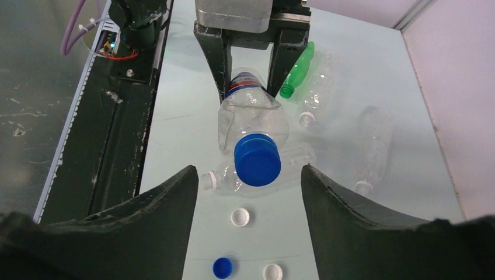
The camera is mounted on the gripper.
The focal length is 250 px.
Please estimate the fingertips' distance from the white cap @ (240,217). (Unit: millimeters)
313mm
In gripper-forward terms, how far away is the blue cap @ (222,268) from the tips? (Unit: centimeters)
1.4cm
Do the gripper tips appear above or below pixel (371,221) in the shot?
Above
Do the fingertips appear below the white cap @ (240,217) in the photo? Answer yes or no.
No
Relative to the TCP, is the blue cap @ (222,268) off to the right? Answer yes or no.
No
